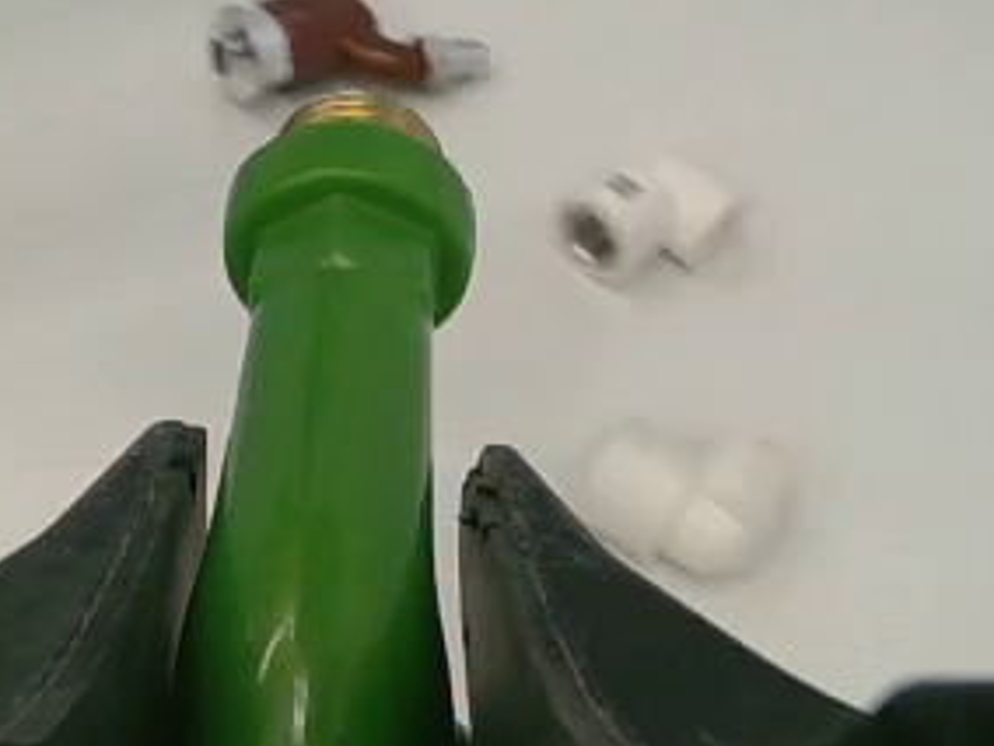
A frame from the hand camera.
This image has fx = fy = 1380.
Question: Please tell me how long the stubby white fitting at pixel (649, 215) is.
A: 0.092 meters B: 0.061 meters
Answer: B

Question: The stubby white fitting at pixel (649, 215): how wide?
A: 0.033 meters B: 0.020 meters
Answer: A

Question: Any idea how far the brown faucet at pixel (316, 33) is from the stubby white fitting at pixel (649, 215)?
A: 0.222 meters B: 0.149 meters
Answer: B

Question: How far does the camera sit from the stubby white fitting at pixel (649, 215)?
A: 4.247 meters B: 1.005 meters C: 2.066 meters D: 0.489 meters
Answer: D

